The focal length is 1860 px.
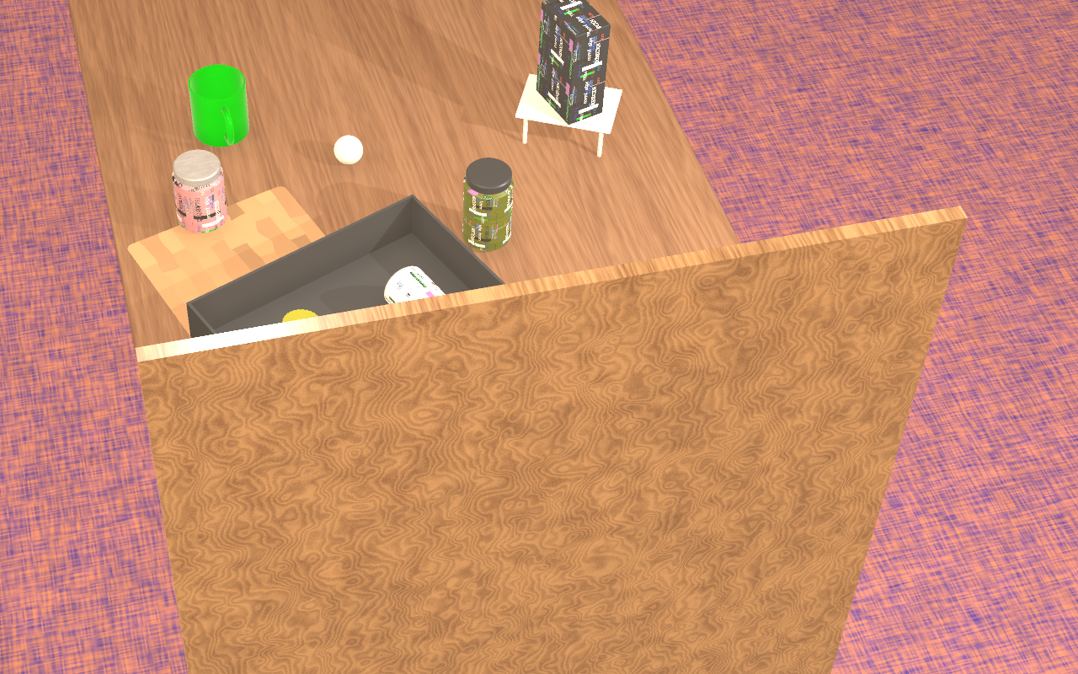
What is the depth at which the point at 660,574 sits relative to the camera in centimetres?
243.8

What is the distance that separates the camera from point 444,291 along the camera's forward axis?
2689 millimetres

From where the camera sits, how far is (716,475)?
2311 millimetres

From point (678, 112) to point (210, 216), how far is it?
187.2 cm

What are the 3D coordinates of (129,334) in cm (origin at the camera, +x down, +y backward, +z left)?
(-0.6, -381.3, 84.0)

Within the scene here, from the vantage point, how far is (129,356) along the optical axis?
3.771 m

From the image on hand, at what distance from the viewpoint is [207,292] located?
2.564m

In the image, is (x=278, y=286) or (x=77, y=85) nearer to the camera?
(x=278, y=286)

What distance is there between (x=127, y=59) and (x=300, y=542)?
1.156 metres

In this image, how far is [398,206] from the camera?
270.9cm

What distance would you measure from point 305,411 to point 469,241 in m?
0.788

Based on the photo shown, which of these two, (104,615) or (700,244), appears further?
(104,615)

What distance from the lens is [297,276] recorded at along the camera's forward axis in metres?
2.661

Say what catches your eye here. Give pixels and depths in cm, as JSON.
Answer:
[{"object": "mug", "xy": [219, 105], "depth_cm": 282.1}, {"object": "box", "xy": [573, 58], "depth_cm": 276.6}]

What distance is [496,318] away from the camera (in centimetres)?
198.3

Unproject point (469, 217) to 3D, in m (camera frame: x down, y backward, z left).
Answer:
(-0.174, -2.711, 0.101)

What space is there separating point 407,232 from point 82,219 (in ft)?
4.936
